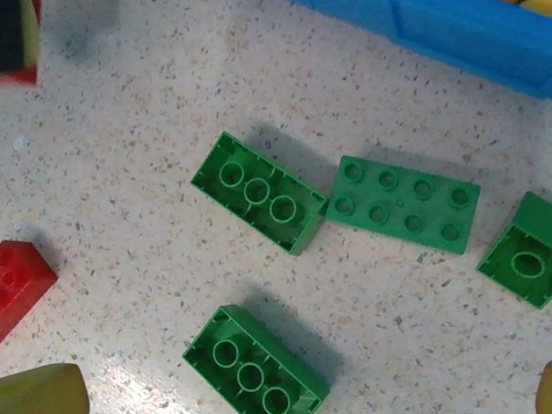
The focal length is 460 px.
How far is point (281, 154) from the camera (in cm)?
24.1
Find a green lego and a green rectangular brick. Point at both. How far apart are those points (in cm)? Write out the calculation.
Green lego: at (267, 384), depth ~ 20.9 cm
Green rectangular brick: at (244, 180), depth ~ 22.3 cm
Gap across the image ~ 9.5 cm
Depth gap = 22.3 - 20.9 = 1.4 cm
Distance = sqrt(gap across the image**2 + depth gap**2) = sqrt(9.5**2 + 1.4**2) = 9.6 cm
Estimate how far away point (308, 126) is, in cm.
23.9
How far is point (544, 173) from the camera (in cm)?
20.9
